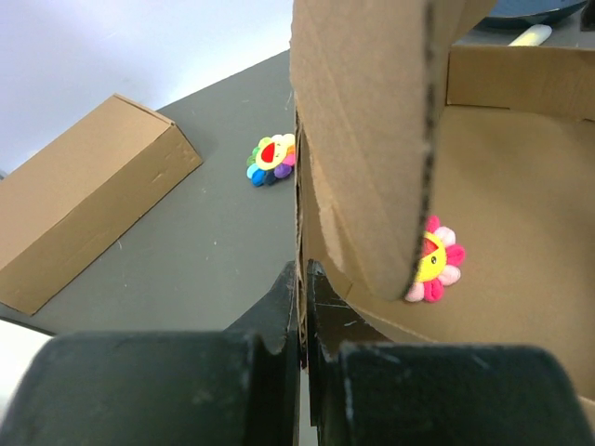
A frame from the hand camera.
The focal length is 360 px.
less depth (the spot at column 165, row 125 vs the spot at column 474, row 182):
the spot at column 474, row 182
less depth (the spot at column 486, row 248 vs the spot at column 177, row 154):
the spot at column 486, row 248
less depth (the spot at column 45, row 15 vs the spot at column 29, row 254):
the spot at column 29, row 254
dist the spot at column 103, row 235 to the spot at column 29, row 254:
0.071 metres
distance camera to the spot at column 103, row 235:
0.411 metres
distance between the spot at column 45, row 15 and the spot at column 177, row 154:
0.277 metres
Euclidean distance the spot at column 486, row 248 to the spot at column 165, row 125:
0.358 metres
